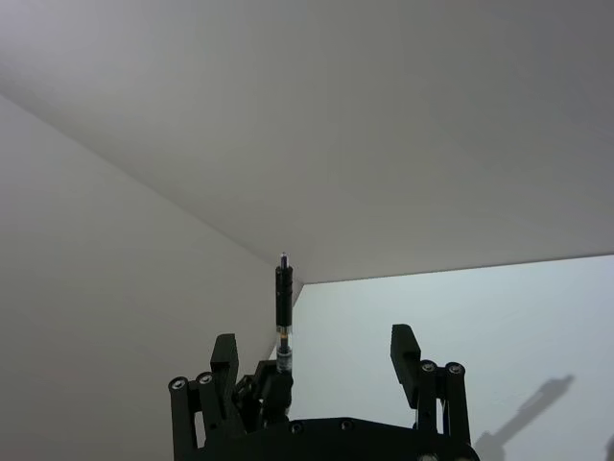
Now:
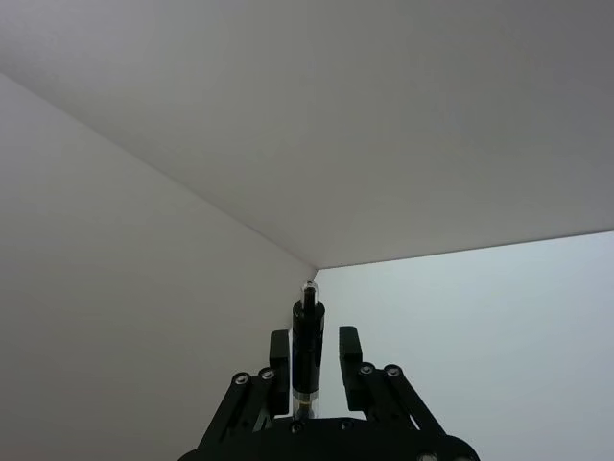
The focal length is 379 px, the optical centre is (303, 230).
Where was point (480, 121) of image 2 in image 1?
[437, 178]
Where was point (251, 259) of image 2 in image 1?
[242, 276]
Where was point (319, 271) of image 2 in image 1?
[306, 285]
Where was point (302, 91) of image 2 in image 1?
[295, 144]
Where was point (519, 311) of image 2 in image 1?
[474, 329]
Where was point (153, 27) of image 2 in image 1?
[170, 85]
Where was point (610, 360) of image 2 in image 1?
[538, 370]
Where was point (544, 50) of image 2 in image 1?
[479, 135]
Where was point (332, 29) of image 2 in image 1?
[320, 105]
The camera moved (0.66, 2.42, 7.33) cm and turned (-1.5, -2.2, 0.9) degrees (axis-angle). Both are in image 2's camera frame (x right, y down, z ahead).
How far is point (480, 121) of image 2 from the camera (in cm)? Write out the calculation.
Match in image 1: (437, 178)
Lens distortion: small
Corrected for the turn = (437, 178) rotated by (1.5, 2.2, -0.9) degrees = (453, 165)
Shift in y = 165 - 121 = 44 px
Pixels from centre = 165 - 230 = -65 px
Depth = (focal length * move down - pixels from centre * move ahead) / shift = (379 * 2.42 - (-65) * 7.33) / 44 = (917.18 - (-476.45)) / 44 = 1393.63 / 44 = 31.7 cm
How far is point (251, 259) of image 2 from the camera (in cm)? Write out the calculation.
Match in image 1: (242, 276)
Lens distortion: small
Corrected for the turn = (242, 276) rotated by (1.5, 2.2, -0.9) degrees = (258, 267)
Shift in y = 267 - 259 = 8 px, too small to triangulate
Depth by eye ≈ 93.5 cm
